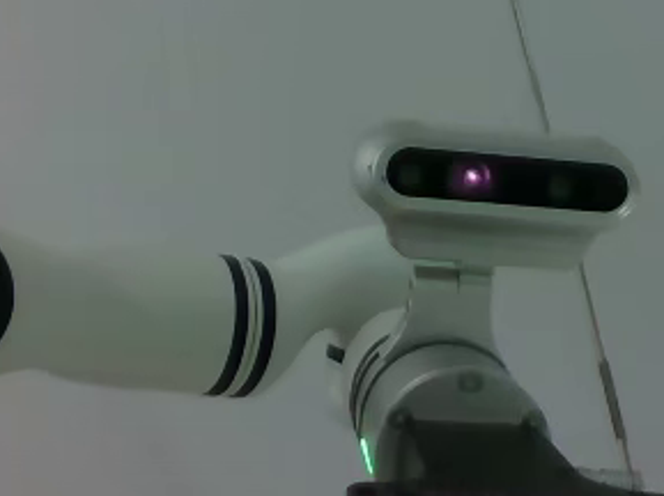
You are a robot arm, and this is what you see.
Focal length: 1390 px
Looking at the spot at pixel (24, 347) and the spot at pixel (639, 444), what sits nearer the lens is the spot at pixel (24, 347).
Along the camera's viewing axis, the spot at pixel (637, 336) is 79.0 centimetres out.
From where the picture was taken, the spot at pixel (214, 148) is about 79.1 centimetres away.
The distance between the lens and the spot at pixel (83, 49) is 79.0 centimetres.
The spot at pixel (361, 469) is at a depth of 79.9 centimetres.
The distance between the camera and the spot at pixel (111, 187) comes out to 79.5 centimetres.
